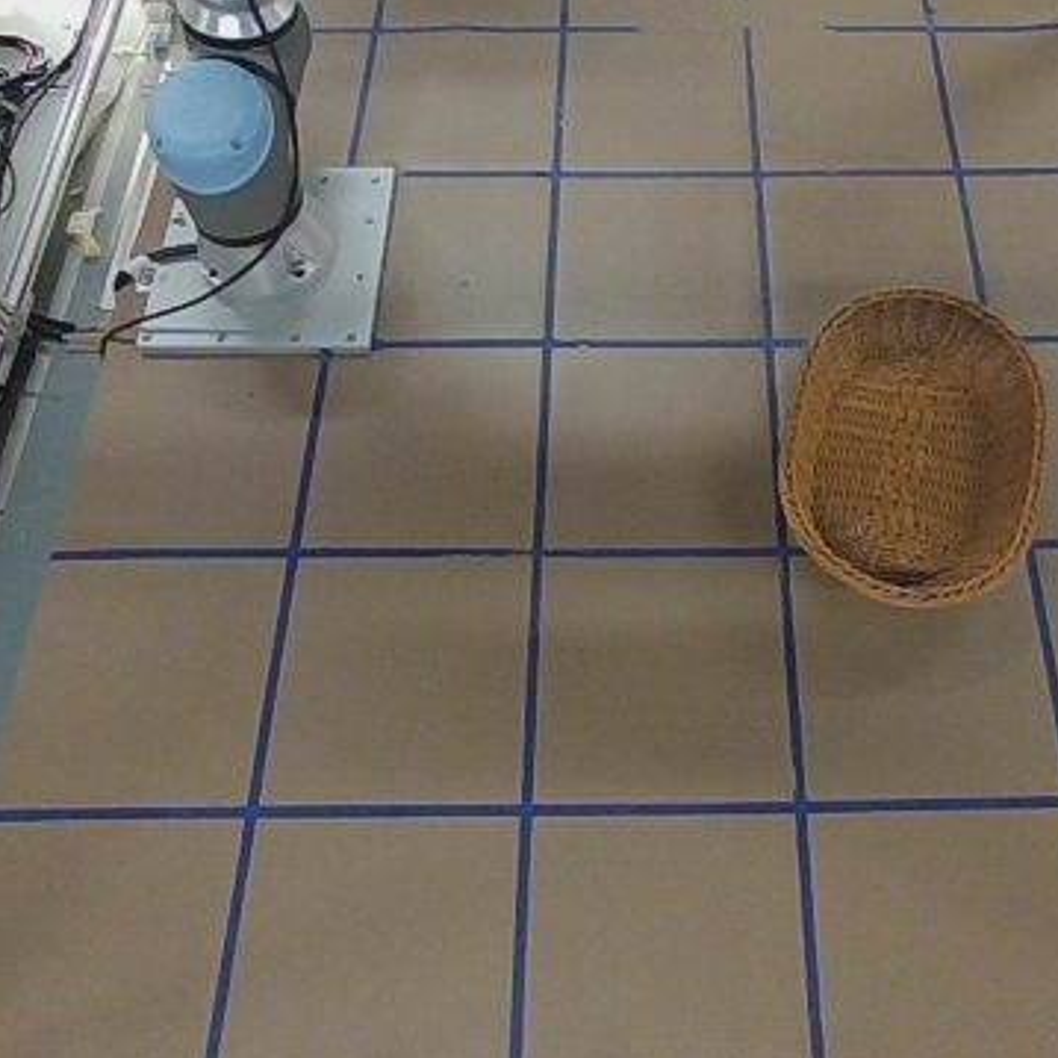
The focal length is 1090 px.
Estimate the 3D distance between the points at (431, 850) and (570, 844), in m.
0.118
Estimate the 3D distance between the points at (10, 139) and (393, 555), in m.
1.675
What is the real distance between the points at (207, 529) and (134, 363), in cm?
22.5
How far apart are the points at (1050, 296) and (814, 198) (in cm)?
28.8
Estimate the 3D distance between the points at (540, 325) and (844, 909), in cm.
64.5
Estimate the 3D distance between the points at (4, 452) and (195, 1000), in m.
1.472
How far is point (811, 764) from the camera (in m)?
0.962
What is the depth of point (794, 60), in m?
1.395
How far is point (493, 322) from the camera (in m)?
1.193
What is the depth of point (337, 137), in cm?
133.4
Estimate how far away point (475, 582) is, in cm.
105.1
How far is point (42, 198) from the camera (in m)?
2.136
